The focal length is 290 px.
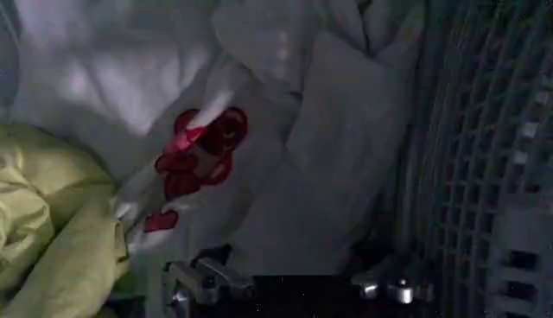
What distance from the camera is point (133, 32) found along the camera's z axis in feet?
0.74

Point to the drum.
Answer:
(484,165)
